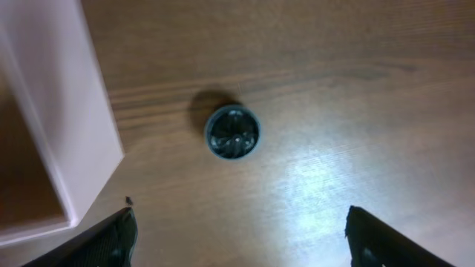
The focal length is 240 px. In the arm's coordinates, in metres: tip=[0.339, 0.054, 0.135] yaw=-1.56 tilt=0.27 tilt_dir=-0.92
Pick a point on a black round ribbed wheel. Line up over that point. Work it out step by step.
Black round ribbed wheel: pixel (233, 126)
Spot straight below the gripper: (205, 134)
Offset right in the picture ≈ 0.024 m
Offset up in the picture ≈ 0.007 m
Picture right, in the arm's axes = (cos(yaw), sin(yaw)) = (cos(-1.56), sin(-1.56)) = (0.011, -1.000)
Picture up, in the arm's axes = (-sin(yaw), cos(yaw)) = (1.000, 0.011)
Move = offset right × picture right + offset up × picture up = 0.024 × (0.011, -1.000) + 0.007 × (1.000, 0.011) = (0.007, -0.024) m
Target = tip + move = (0.339, 0.054) + (0.007, -0.024) = (0.346, 0.030) m
Length of the move = √(0.007² + (-0.024)²) = 0.025 m
Lined up before the move (within 0.02 m)? 0.025 ≥ 0.02, so no
